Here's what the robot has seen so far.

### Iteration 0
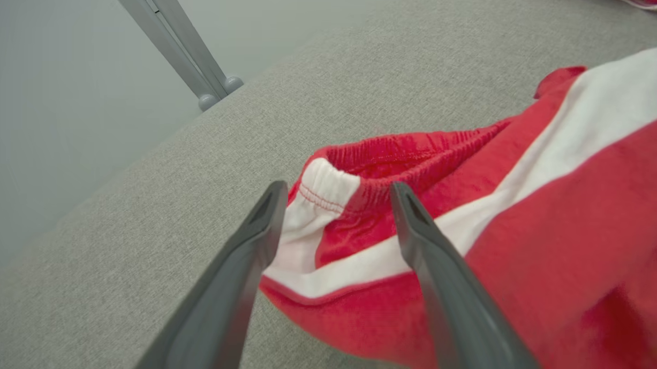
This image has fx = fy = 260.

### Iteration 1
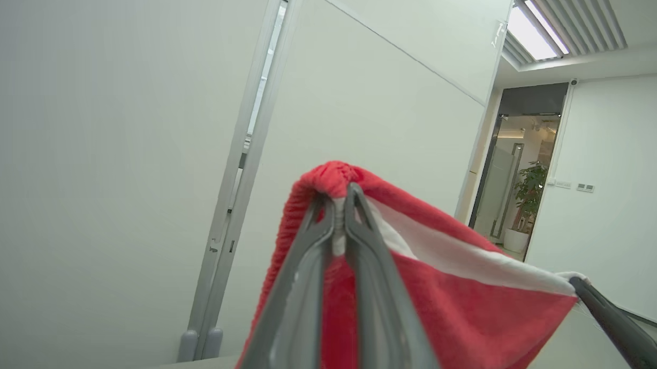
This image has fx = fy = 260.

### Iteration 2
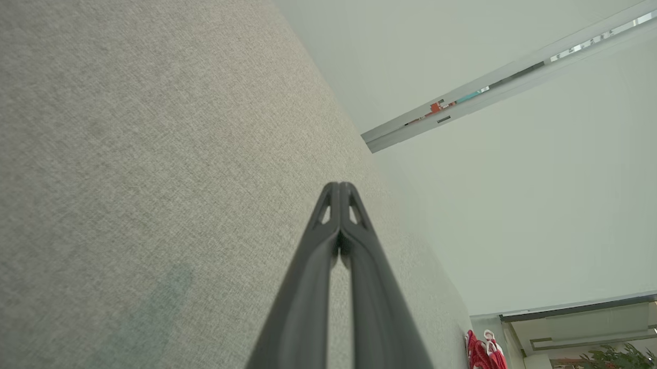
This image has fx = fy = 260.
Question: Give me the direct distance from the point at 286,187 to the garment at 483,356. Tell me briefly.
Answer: Roughly 0.533 m in a straight line.

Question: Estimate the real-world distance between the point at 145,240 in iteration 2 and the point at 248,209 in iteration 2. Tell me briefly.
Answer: Roughly 0.069 m.

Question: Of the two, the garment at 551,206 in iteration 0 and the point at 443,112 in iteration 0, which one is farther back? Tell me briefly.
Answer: It would be the point at 443,112 in iteration 0.

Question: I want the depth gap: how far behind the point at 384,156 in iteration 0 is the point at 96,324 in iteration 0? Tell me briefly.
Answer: It's 0.023 m farther away.

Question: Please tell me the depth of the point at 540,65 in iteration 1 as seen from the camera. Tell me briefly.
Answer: The depth is 2.802 m.

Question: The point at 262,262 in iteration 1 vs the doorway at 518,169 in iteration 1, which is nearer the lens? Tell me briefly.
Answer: The point at 262,262 in iteration 1 is nearer.

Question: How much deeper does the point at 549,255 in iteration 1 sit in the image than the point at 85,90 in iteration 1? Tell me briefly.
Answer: It's 2.215 m farther away.

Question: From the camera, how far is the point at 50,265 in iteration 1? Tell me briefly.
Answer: The point at 50,265 in iteration 1 sits about 0.550 m away.

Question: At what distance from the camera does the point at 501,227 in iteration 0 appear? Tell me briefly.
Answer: It's 0.087 m away.

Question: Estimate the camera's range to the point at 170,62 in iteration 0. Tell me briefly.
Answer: It's roughly 0.481 m from the lens.

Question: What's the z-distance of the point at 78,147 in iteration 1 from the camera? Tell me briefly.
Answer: That's 0.542 m.

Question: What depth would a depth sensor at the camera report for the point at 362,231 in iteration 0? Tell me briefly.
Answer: Roughly 0.114 m from the viewpoint.

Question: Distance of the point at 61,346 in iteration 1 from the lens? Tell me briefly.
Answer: 0.584 m from the camera.

